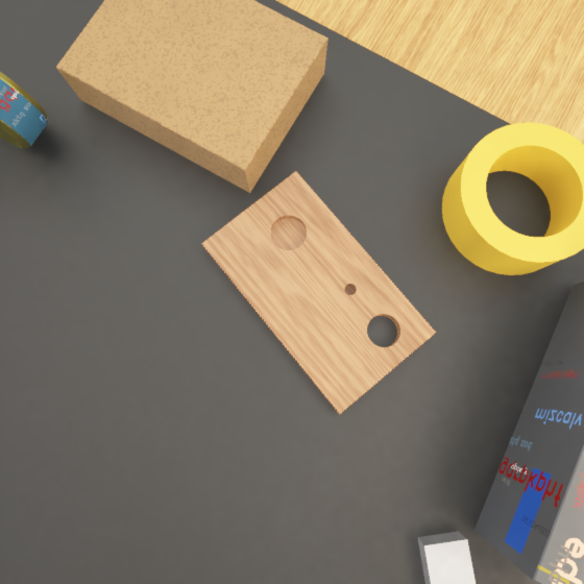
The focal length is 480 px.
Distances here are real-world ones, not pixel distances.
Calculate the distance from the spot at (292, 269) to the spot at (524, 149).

21.1 cm

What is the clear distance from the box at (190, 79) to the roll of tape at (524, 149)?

14.7 cm

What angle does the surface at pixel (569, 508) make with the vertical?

90 deg

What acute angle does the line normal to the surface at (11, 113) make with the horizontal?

26 deg

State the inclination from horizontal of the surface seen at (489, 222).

0 deg

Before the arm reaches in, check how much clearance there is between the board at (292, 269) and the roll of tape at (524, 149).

6.6 cm

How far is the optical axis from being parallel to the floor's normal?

10 deg

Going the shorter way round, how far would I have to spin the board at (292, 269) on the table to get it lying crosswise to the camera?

51 deg

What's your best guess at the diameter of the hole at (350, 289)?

1.0 cm

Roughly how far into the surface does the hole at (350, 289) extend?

1.0 cm

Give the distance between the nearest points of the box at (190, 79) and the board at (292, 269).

1.3 cm

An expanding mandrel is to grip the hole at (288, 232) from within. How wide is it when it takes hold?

3.1 cm

